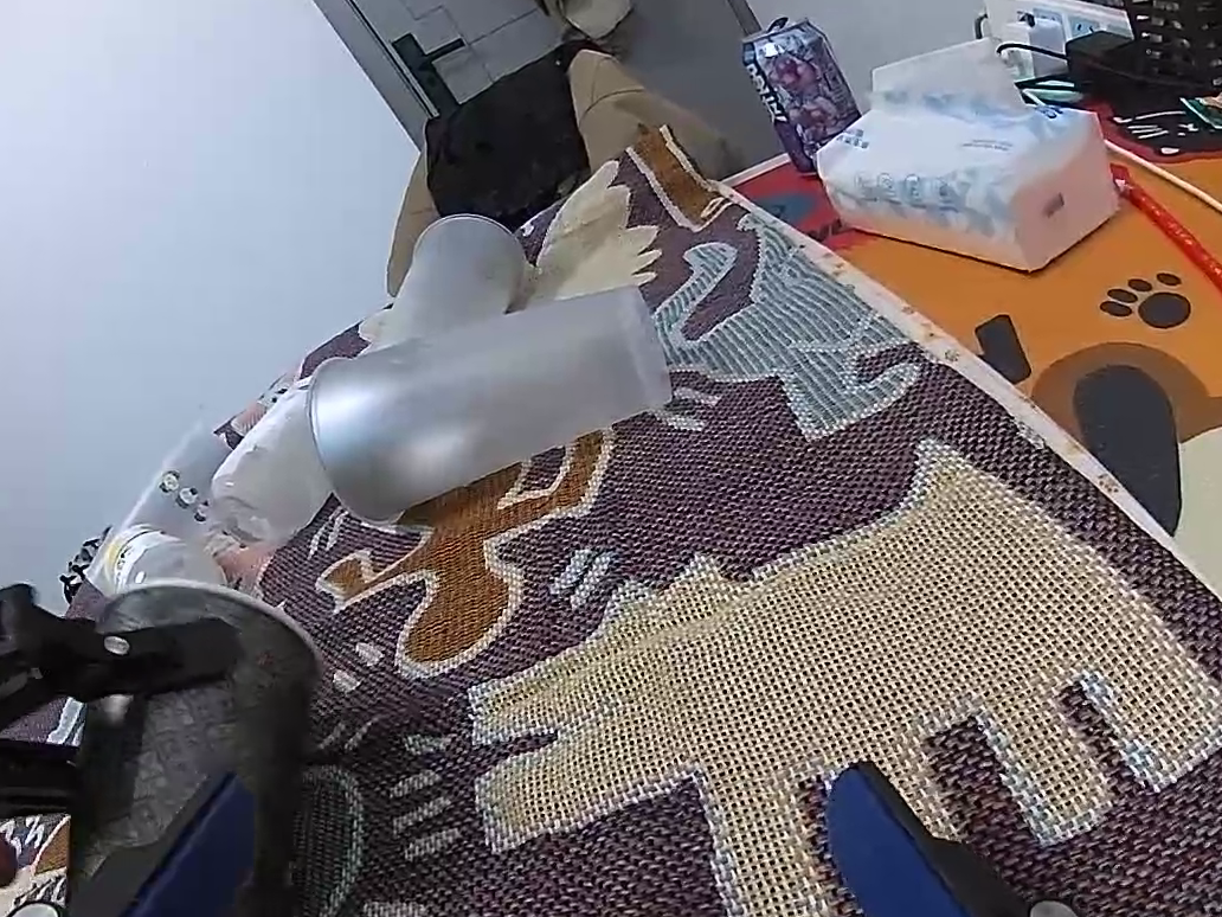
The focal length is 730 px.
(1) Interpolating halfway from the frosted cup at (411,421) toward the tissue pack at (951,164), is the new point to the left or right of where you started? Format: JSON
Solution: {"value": "right"}
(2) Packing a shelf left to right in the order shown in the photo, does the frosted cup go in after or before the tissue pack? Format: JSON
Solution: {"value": "before"}
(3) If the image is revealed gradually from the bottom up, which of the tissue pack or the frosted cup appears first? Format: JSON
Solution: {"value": "the frosted cup"}
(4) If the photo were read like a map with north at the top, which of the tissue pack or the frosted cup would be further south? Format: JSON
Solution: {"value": "the frosted cup"}
